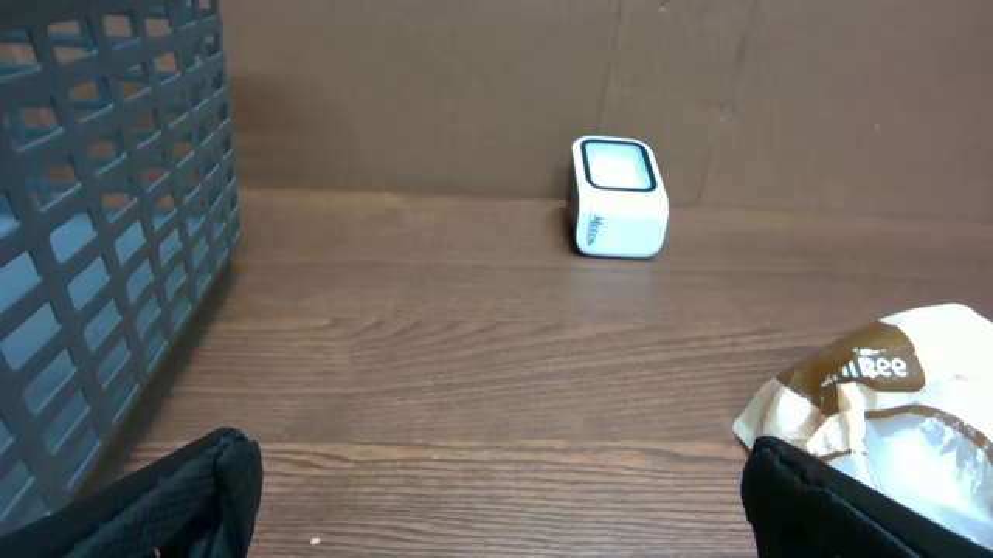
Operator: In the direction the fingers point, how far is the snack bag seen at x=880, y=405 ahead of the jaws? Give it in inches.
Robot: About 5.4 inches.
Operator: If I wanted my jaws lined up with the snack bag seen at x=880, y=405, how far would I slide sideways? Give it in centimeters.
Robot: About 20.2 centimeters to the right, I think.
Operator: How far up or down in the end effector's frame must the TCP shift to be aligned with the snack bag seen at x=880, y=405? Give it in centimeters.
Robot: You'd move 10.2 centimeters down.
